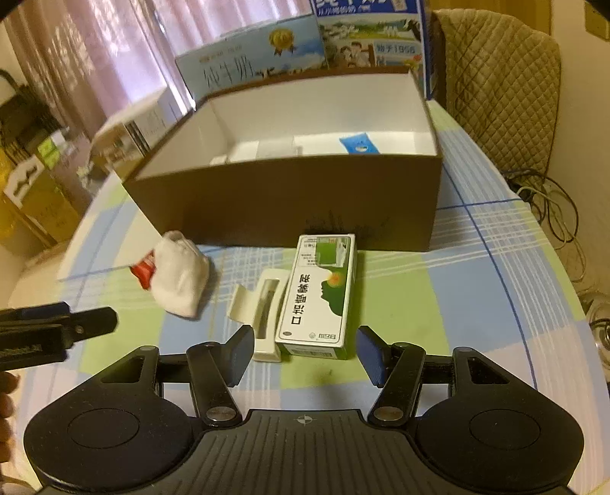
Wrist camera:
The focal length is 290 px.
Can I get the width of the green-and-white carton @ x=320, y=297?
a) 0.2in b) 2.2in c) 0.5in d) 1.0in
b
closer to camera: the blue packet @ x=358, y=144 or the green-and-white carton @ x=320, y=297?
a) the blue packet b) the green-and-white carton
b
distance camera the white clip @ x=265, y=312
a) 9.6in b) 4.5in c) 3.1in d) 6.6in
a
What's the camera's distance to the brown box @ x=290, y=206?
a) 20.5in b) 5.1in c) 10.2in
c
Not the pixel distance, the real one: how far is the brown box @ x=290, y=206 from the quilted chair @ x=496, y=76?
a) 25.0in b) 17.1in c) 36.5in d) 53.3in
a
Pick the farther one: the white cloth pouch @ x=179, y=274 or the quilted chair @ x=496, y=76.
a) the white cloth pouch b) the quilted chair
b
